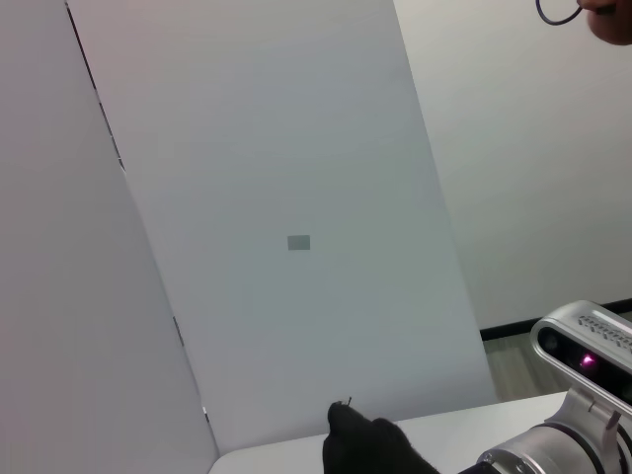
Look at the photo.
- the spot at pixel [567, 234] z-depth: 2.417 metres.
- the spot at pixel [181, 224] depth estimate: 0.823 metres.
- the spot at pixel [568, 251] observed depth: 2.450 metres.
- the spot at pixel [365, 17] camera distance: 0.754 metres.
- the spot at pixel [286, 353] depth: 0.834 metres.
- the spot at pixel [411, 247] camera depth: 0.791 metres.
